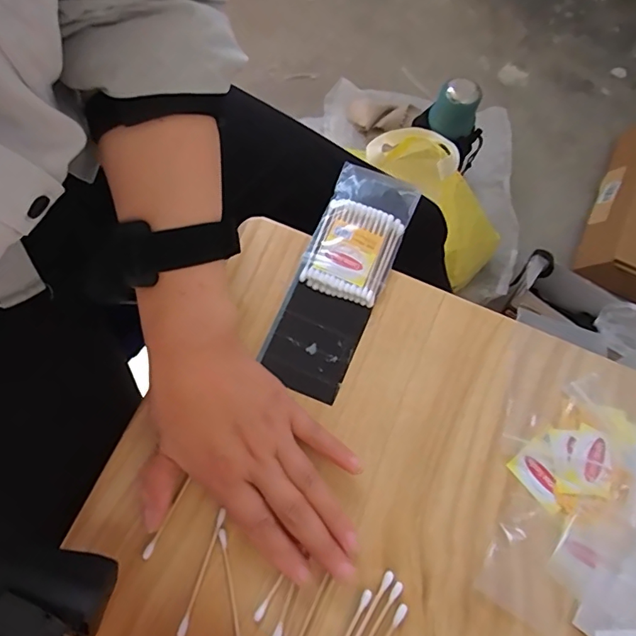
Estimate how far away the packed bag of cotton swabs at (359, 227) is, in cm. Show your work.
Edges: (384, 174), (333, 296)
Physical size ≈ 10.1 cm
Size in pixels = √((384 - 333)² + (296 - 174)²) = 132 px
Focal length ≈ 490 px
Depth = focal length × physical size / size in pixels = 490 × 10.1 / 132 = 37.5 cm
